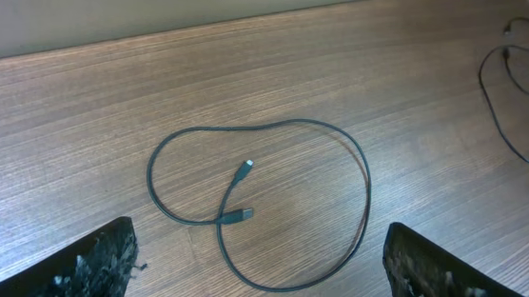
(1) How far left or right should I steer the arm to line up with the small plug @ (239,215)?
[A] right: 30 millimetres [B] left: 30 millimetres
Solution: B
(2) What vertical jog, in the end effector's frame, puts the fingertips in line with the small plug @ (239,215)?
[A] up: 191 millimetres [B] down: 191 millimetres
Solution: B
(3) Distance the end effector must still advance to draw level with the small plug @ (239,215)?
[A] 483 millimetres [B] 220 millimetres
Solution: B
